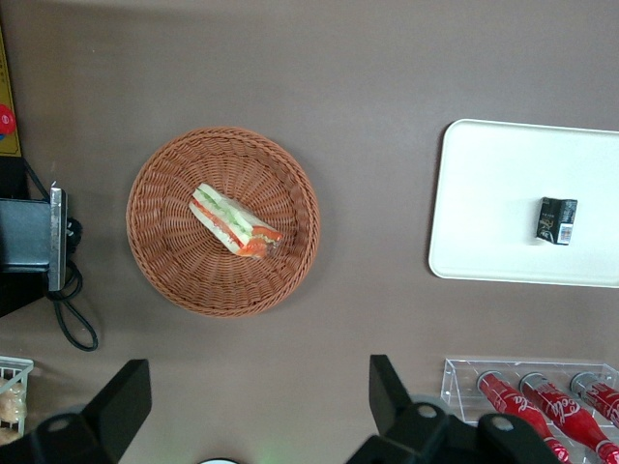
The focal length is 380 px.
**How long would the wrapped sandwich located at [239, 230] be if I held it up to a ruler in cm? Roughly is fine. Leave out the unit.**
15

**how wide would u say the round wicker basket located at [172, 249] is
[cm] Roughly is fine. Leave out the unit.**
29

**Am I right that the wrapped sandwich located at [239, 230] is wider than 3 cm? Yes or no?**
yes

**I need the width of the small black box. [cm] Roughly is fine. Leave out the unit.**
5

